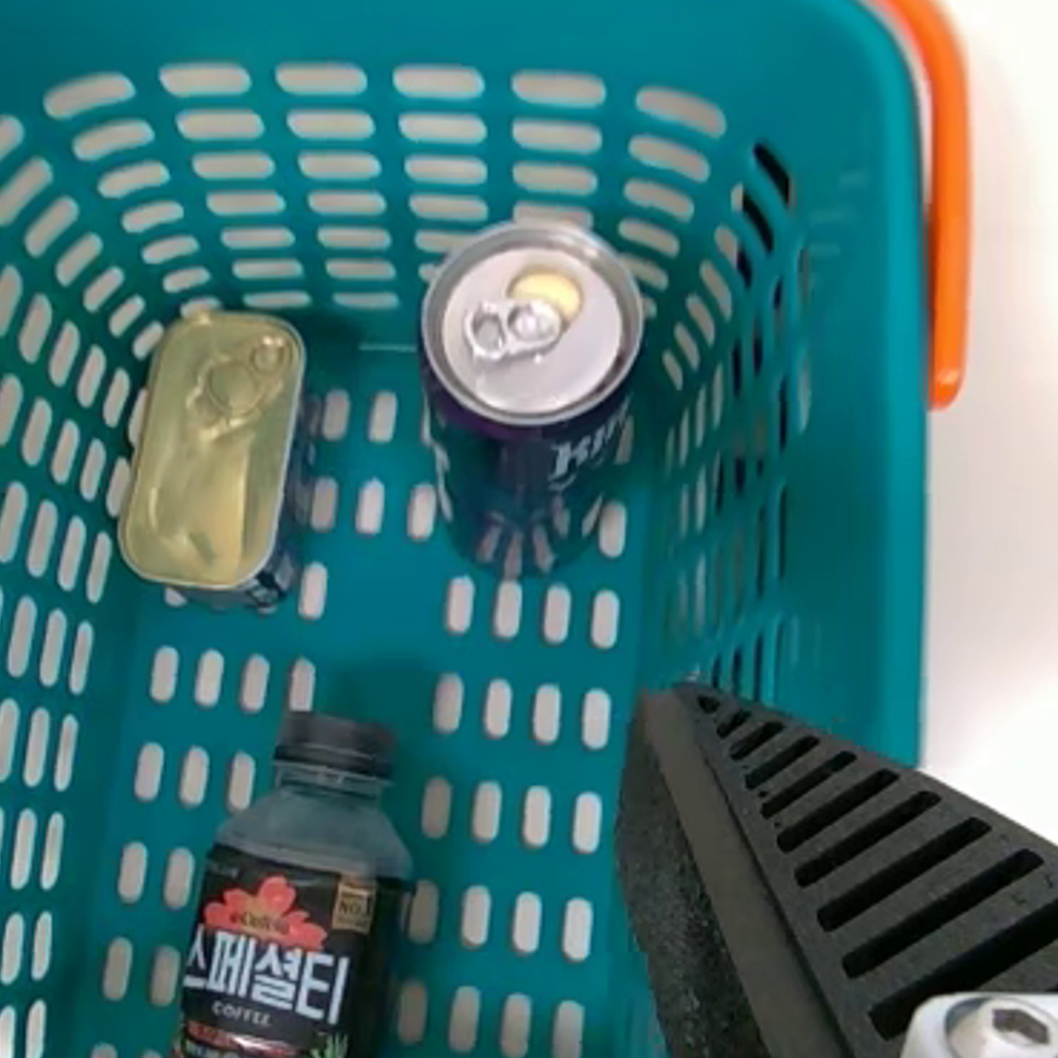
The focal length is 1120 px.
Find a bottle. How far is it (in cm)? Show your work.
Position in the image: (305, 887)
Edge pixels: (186, 971), (386, 1006)
Apparent span = √((386 − 186)² + (1006 − 971)²) = 203 px
Physical span ≈ 6.3 cm
Distance from the camera = focal length × physical span / apparent span = 1120 × 6.3 / 203 = 34.8 cm
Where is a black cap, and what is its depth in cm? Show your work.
Position in the image: (336, 744)
Edge pixels: (282, 734), (392, 753)
Apparent span = √((392 − 282)² + (753 − 734)²) = 112 px
Physical span ≈ 3.7 cm
Distance from the camera = focal length × physical span / apparent span = 1120 × 3.7 / 112 = 37.0 cm
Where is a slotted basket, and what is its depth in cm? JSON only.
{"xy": [50, 150], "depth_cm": 34.1}
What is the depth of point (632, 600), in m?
0.41
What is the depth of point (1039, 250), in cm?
28.1
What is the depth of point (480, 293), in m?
0.28
